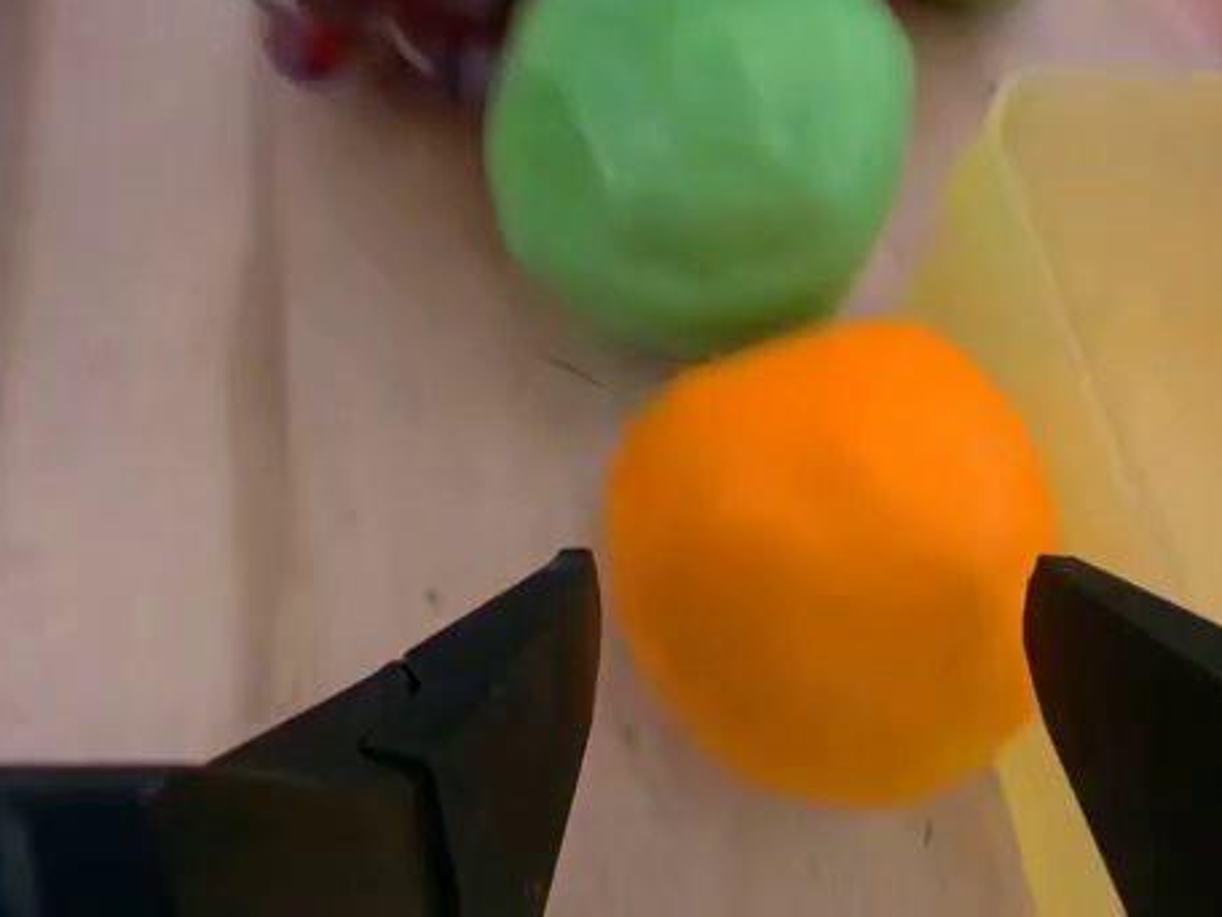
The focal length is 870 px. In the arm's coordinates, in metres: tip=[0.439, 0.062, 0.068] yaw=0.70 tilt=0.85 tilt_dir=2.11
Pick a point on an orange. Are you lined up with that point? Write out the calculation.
Orange: pixel (832, 556)
Where the gripper would land, going straight down: (810, 584)
Gap right in the picture ≈ 0.001 m
Gap up in the picture ≈ 0.003 m
Picture right, in the arm's axes = (cos(yaw), sin(yaw)) = (cos(0.70), sin(0.70)) = (0.765, 0.644)
Picture up, in the arm's axes = (-sin(yaw), cos(yaw)) = (-0.644, 0.765)
Move = gap right · picture right + gap up · picture up = 0.001 · (0.765, 0.644) + 0.003 · (-0.644, 0.765) = (-0.001, 0.003) m
New position = tip + move = (0.439, 0.062) + (-0.001, 0.003) = (0.438, 0.065) m
Length of the move = √((-0.001)² + 0.003²) = 0.003 m
Lined up (within 0.02 m)? 0.003 < 0.02, so yes
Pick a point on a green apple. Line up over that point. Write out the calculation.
Green apple: pixel (700, 127)
Where the gripper would land, going straight down: (810, 584)
Gap right in the picture ≈ -0.018 m
Gap up in the picture ≈ 0.066 m
Picture right, in the arm's axes = (cos(yaw), sin(yaw)) = (cos(0.70), sin(0.70)) = (0.765, 0.644)
Picture up, in the arm's axes = (-sin(yaw), cos(yaw)) = (-0.644, 0.765)
Move = gap right · picture right + gap up · picture up = -0.018 · (0.765, 0.644) + 0.066 · (-0.644, 0.765) = (-0.056, 0.039) m
New position = tip + move = (0.439, 0.062) + (-0.056, 0.039) = (0.383, 0.101) m
Length of the move = √((-0.056)² + 0.039²) = 0.068 m
Lined up before moving (within 0.02 m)? 0.068 ≥ 0.02, so no
